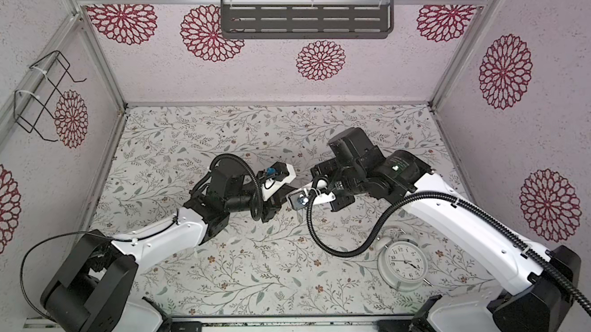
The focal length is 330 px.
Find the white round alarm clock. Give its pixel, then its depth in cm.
(402, 265), 82.6 cm
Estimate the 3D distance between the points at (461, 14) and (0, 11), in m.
1.211
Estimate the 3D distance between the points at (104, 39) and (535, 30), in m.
1.211
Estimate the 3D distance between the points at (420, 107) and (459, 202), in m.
0.845
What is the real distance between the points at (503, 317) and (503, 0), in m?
0.864
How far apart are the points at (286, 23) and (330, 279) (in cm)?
70.4
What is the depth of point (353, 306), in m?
0.807
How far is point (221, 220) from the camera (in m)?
0.646
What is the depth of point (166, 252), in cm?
54.9
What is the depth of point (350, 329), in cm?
78.1
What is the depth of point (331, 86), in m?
1.235
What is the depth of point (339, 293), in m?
0.822
